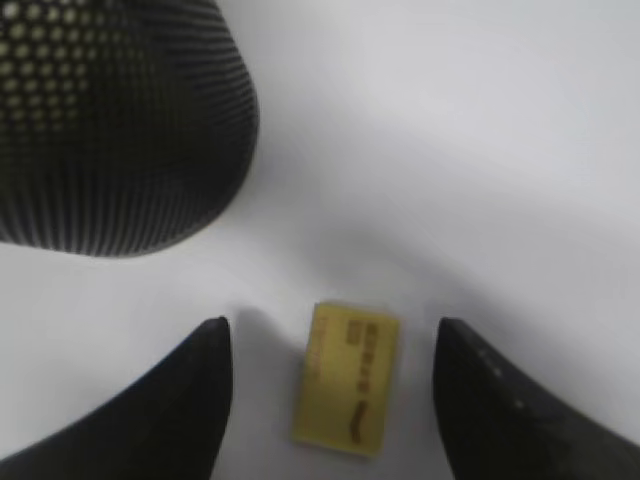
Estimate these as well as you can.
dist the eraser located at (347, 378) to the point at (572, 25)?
roughly 11.6 centimeters
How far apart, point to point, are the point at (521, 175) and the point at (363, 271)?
roughly 5.0 centimeters
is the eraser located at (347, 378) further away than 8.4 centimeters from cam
yep
